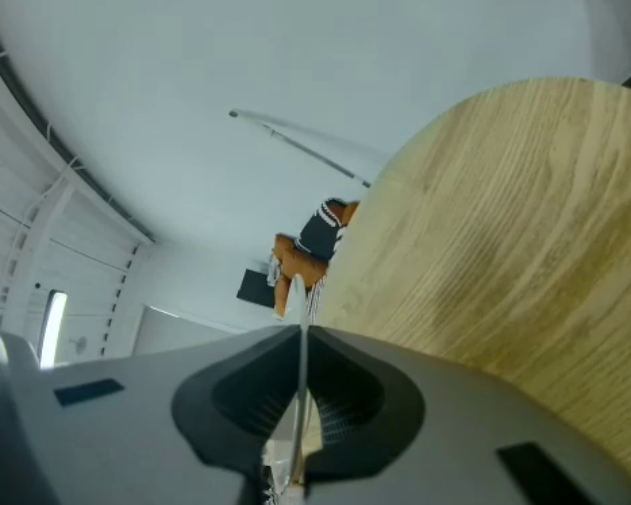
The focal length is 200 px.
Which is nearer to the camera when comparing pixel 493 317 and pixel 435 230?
pixel 493 317

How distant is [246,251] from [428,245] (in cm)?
240.4

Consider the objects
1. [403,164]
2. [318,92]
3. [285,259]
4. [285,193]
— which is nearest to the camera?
[403,164]

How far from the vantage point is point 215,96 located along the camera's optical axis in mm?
534

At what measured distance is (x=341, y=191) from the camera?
0.95 meters

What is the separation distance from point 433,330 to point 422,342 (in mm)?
17

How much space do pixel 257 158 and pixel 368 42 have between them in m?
0.63

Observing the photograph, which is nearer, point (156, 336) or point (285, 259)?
point (285, 259)

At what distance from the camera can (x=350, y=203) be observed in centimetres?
102.5

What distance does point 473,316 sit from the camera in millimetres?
131

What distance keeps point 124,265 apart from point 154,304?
0.74 meters

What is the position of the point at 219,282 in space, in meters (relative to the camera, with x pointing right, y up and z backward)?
(-1.407, -0.470, -2.858)

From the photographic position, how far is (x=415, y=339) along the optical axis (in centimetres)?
18.2

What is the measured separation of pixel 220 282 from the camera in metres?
2.86

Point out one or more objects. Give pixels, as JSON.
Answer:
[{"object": "tabletop", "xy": [557, 250]}]

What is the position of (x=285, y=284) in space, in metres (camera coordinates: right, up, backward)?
(-0.274, -0.297, -1.887)

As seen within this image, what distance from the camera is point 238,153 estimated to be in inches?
31.71

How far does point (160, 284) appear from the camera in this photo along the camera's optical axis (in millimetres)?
2637
